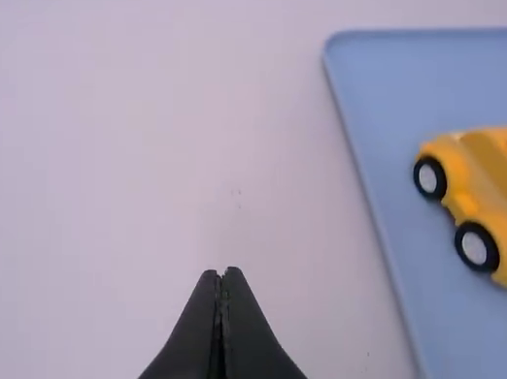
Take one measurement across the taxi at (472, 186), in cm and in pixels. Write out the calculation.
True size ≈ 7.7 cm
Edge pixels: (472, 130), (472, 268)
Apparent size = 268 - 130 = 138 px
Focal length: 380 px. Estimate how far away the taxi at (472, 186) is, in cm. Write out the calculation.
Distance = focal length * true size / apparent size = 380 * 7.7 / 138 = 21.2 cm
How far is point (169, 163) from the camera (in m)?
0.272
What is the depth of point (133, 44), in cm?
37.1
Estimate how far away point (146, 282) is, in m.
0.216
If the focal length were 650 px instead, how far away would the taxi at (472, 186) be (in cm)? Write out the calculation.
Distance = focal length * true size / apparent size = 650 * 7.7 / 138 = 36.3 cm
